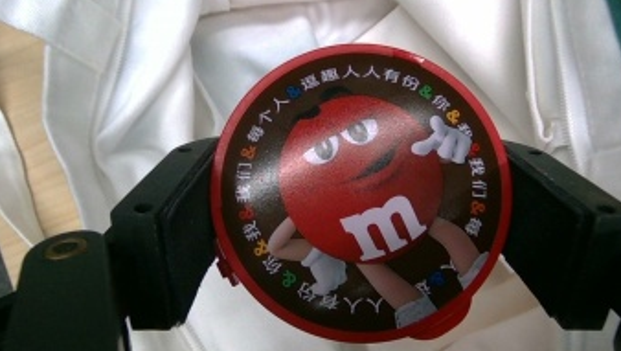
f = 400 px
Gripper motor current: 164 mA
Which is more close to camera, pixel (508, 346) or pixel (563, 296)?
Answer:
Pixel (563, 296)
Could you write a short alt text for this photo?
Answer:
A black gripper holds a round container decorated with a red cartoon M&M's character above white cloth.
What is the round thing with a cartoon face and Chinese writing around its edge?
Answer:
It looks like a round M&M's candy container.
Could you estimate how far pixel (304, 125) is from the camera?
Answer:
7.6 centimetres
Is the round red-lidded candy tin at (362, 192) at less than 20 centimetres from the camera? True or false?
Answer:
True
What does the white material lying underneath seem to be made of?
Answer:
Woven fabric
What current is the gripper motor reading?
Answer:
The gripper motor current reads 164 mA.
